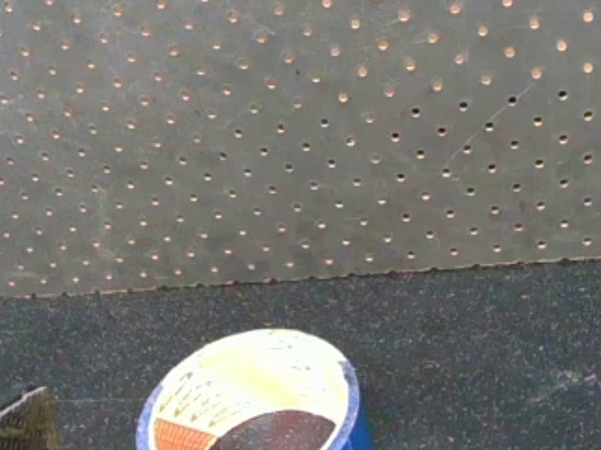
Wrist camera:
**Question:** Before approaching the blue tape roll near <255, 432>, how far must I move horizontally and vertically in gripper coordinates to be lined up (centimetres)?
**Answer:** left by 4.1cm, then down by 15.9cm

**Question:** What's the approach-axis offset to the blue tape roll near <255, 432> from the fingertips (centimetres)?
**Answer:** about 13.1cm

